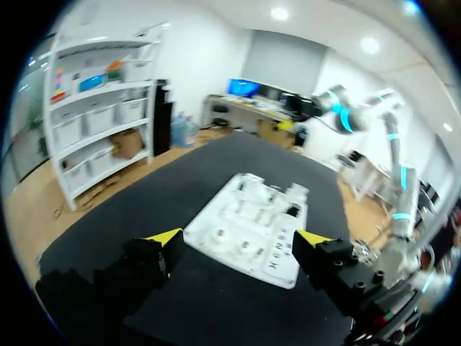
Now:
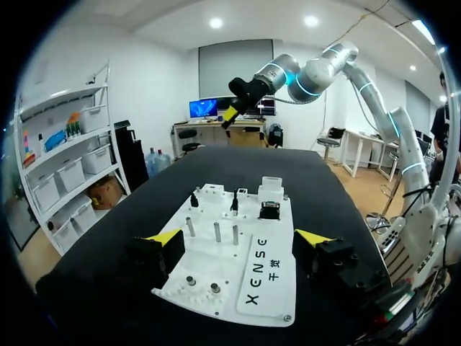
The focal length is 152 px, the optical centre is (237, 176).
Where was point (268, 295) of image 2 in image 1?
[282, 265]
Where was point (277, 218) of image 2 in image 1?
[295, 216]
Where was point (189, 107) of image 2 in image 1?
[227, 82]
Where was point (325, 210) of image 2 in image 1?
[327, 222]
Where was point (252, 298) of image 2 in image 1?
[273, 264]
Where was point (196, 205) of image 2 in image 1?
[240, 189]
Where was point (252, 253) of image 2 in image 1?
[277, 235]
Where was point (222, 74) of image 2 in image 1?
[270, 62]
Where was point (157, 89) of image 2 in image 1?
[202, 58]
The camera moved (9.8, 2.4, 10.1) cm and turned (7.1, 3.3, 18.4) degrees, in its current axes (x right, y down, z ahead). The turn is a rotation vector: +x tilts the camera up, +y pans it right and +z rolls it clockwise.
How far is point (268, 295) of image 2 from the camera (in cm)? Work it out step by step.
Same point in image 1: (282, 265)
Lens distortion: too large to triangulate
Depth by eye: about 14.9 cm
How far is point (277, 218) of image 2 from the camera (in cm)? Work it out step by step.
Same point in image 1: (295, 216)
Lens distortion: too large to triangulate
Depth by eye: about 28.1 cm
